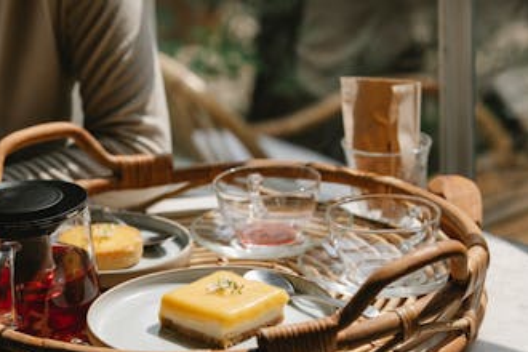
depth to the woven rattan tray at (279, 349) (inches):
36.4
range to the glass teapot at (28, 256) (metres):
1.058
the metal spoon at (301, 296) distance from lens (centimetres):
110.0
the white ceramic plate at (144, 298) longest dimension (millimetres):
187
